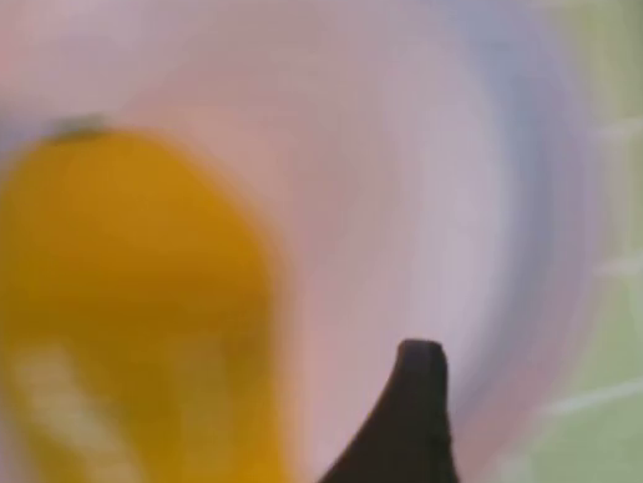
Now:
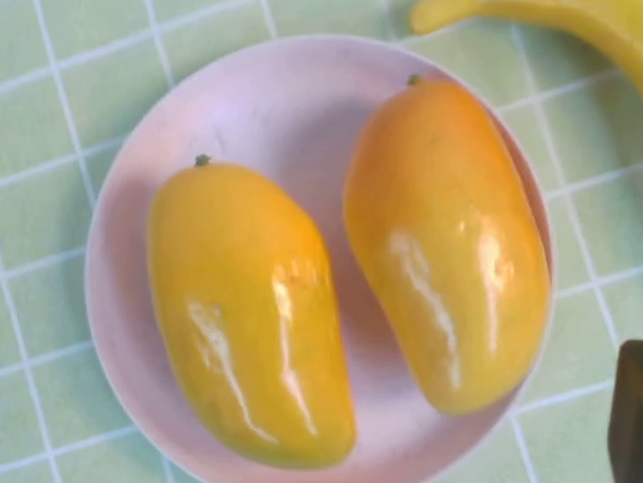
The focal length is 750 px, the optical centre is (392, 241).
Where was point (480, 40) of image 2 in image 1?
out of view
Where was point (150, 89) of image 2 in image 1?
out of view
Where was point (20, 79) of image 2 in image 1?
out of view
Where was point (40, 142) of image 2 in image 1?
out of view
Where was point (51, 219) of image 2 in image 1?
out of view
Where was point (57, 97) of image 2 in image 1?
out of view
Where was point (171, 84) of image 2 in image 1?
out of view
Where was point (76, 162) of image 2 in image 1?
out of view
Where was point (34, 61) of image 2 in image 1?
out of view
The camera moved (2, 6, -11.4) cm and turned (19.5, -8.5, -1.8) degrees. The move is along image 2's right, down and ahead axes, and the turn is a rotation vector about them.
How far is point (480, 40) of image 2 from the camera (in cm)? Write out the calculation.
Same point in image 1: out of view, so can't triangulate
Estimated depth ≈ 31.3 cm
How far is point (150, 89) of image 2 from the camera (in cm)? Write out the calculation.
Same point in image 1: out of view, so can't triangulate
Estimated depth ≈ 33.2 cm
